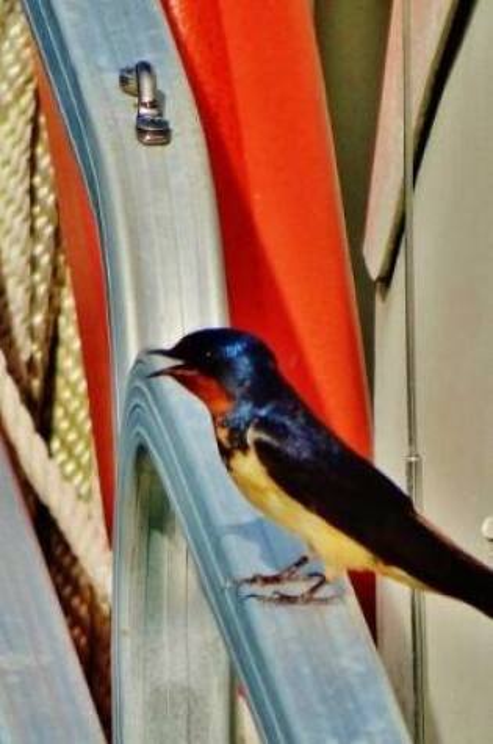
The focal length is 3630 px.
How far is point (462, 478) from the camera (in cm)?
88.9
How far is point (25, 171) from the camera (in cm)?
103.3
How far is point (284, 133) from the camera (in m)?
0.997
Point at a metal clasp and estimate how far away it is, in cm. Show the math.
Position in the image: (146, 102)
Edges: (135, 65), (158, 143)
Size in the image = √((158 − 135)² + (143 − 65)²) = 81 px
True size ≈ 2.1 cm
Depth = focal length × true size / size in the image = 3630 × 2.1 / 81 = 94.1 cm
